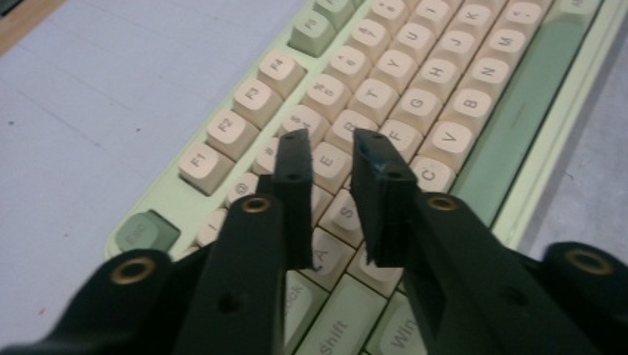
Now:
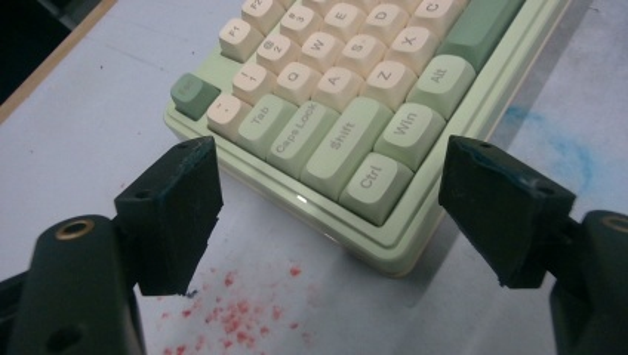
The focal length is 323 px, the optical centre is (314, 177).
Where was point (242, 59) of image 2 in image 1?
[206, 191]
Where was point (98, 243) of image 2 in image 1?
on the gripper
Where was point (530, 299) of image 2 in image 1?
out of view
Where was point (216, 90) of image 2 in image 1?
[175, 231]
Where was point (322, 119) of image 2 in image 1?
[308, 307]
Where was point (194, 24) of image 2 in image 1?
[139, 88]
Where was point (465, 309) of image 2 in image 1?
out of view
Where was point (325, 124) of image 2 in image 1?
[311, 313]
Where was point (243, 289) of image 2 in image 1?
out of view
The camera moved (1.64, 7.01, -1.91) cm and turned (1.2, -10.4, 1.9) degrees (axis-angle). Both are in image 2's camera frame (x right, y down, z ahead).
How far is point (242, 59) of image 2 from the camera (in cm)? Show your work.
Match in image 1: (206, 191)
Lens distortion: small
Without the rotation = (206, 191) rotated by (-1.2, 10.4, -1.9) degrees = (269, 200)
Disparity in y = 200 − 59 = 141 px
Pixels from centre = 200 − 177 = 23 px
Depth = (focal length × move down − pixels from centre × move ahead) ÷ disparity = (323 × 7.01 − 23 × (-1.91)) ÷ 141 = (2264.23 − (-43.93)) ÷ 141 = 2308.16 ÷ 141 = 16.4 cm
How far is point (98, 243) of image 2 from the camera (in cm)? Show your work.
Match in image 1: it moves with the camera, so can't triangulate
Depth by eye ≈ 6.6 cm
